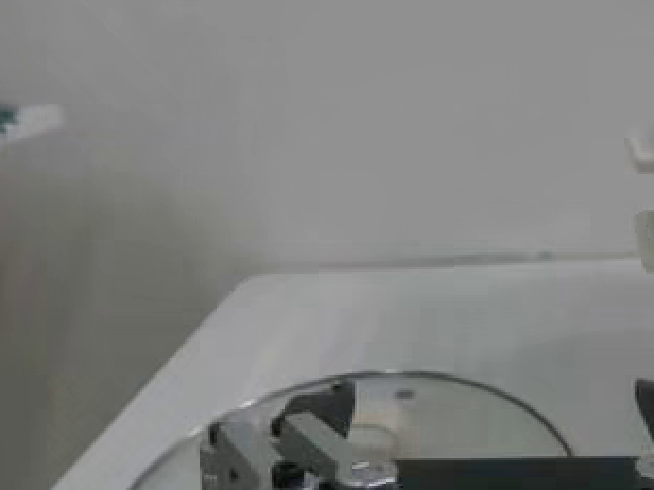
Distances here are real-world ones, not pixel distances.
**What distance separates pixel <542, 221> from pixel <111, 302>?**
Approximately 0.511 metres.

**How far apart are pixel <319, 124> and pixel <255, 387> in real space, point to point?**
They're about 0.287 metres apart.

**Let me know the depth of pixel <542, 221>.**
0.698 metres from the camera.

**How far is pixel <332, 179> from where the picture was taken?**
It's 0.747 metres away.

